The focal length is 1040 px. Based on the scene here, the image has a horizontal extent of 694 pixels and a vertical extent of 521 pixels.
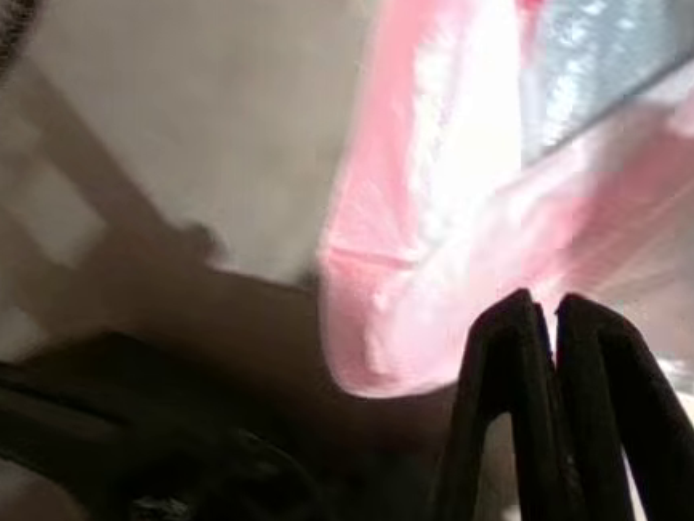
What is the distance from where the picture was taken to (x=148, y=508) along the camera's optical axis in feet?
1.556

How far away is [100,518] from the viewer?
46.4 cm

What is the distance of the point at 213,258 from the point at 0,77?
218 mm

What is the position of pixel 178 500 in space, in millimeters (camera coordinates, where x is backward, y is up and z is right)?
(-472, -109, -75)

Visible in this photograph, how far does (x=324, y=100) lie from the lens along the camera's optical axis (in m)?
0.636

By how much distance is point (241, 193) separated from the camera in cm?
69.5

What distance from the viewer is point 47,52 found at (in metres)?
0.766

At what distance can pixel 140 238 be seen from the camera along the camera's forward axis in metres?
0.759

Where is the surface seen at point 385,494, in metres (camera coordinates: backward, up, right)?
(-0.576, -0.131, 0.022)

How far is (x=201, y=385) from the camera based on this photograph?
0.742 metres

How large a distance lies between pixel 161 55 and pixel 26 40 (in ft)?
0.414

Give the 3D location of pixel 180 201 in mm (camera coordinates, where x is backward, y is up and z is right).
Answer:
(-730, 38, -110)

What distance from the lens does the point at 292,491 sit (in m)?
0.503

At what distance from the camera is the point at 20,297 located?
0.855 meters
